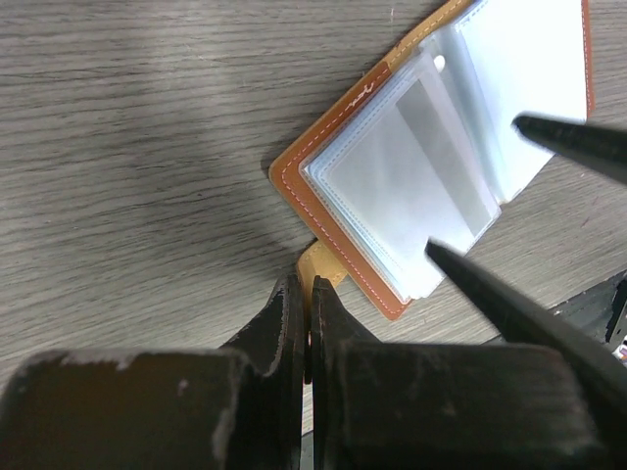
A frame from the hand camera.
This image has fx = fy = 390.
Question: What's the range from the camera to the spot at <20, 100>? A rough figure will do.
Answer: 9 centimeters

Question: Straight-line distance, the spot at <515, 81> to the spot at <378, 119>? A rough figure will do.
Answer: 7 centimeters

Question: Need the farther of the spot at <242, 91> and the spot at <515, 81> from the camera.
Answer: The spot at <515, 81>

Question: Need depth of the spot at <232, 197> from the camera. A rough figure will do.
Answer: 13 centimeters

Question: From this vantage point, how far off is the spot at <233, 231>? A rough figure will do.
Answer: 14 centimeters

